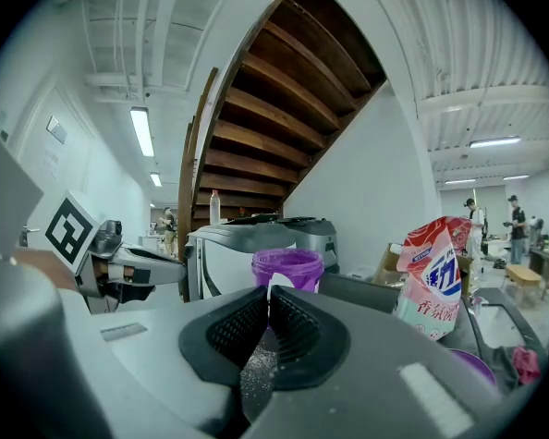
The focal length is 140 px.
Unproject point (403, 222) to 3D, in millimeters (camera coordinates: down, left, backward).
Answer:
(26, -1090, -940)

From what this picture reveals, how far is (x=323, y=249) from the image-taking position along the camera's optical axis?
3.615ft

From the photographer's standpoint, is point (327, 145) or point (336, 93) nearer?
point (336, 93)

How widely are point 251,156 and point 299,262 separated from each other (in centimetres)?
124.4

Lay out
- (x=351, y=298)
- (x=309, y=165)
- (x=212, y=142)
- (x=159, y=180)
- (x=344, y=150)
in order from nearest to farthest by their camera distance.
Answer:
(x=351, y=298) → (x=212, y=142) → (x=344, y=150) → (x=309, y=165) → (x=159, y=180)

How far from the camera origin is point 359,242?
1.224 m

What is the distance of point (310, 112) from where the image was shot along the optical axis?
104.4cm

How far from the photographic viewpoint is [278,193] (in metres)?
1.858

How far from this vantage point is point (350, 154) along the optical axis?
4.070ft

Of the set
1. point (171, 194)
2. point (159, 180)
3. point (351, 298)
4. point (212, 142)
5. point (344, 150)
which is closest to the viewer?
point (351, 298)

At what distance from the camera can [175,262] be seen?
6.77 inches

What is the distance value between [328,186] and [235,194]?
1.113 meters

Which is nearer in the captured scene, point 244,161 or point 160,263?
point 160,263

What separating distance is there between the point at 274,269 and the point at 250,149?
1192mm

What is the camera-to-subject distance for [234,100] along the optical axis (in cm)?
77.0

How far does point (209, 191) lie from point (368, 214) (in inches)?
65.45

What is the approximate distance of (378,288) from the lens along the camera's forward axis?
15.40 inches

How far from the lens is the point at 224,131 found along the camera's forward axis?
955 mm

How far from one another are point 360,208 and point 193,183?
168.8 centimetres

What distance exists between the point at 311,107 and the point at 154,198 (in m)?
4.942

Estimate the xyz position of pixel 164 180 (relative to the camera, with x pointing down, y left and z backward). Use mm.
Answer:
(-1179, 3358, -3514)

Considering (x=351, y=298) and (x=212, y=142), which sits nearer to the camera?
(x=351, y=298)

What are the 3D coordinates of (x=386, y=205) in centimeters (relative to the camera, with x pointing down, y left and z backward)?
(-12.0, -98.9, -103.9)
